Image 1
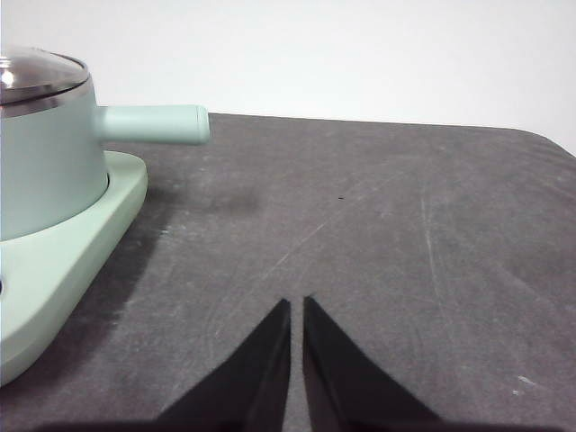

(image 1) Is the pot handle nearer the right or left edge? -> left
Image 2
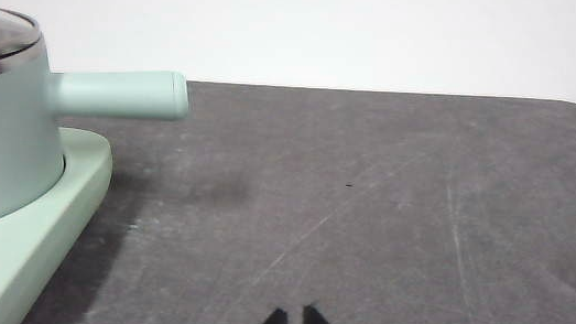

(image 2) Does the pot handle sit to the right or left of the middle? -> left
